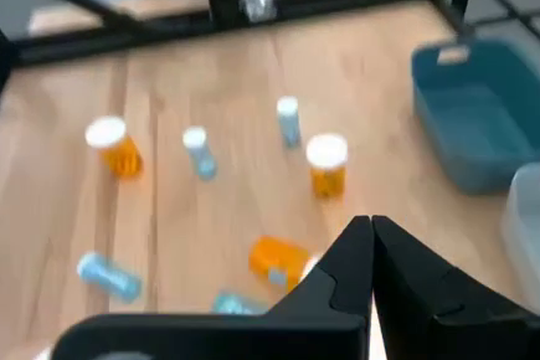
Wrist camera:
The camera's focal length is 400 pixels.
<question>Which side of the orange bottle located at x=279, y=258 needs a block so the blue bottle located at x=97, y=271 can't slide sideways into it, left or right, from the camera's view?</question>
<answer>left</answer>
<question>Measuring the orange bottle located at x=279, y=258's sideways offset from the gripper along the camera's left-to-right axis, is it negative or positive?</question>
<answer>negative</answer>
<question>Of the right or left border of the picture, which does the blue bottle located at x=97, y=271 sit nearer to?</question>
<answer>left</answer>
